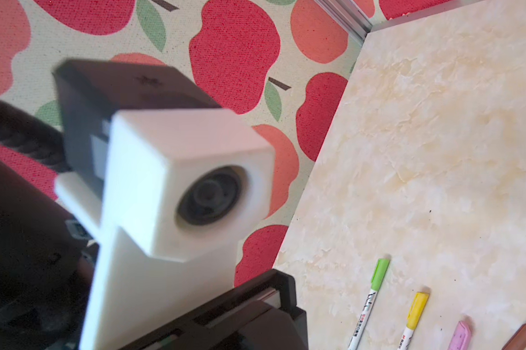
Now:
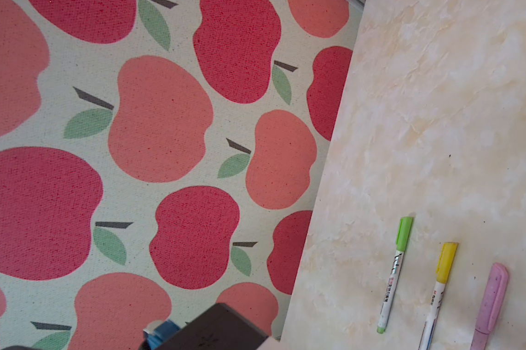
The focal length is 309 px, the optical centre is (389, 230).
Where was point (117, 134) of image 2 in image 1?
hidden
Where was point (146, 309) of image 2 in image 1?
hidden
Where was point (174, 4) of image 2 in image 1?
[175, 8]
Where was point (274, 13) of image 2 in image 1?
[275, 32]
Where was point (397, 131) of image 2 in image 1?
[383, 173]
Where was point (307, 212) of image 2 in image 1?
[281, 228]
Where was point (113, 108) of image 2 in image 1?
hidden
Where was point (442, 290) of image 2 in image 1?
[410, 336]
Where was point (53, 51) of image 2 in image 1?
[35, 33]
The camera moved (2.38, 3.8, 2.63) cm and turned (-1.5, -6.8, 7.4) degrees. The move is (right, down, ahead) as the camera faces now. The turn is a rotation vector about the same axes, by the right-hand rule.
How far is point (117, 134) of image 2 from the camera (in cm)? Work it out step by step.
In image 1: hidden, so can't triangulate
Depth by eye ≈ 48.2 cm
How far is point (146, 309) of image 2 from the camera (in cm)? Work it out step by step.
In image 1: hidden, so can't triangulate
Depth by eye ≈ 55.1 cm
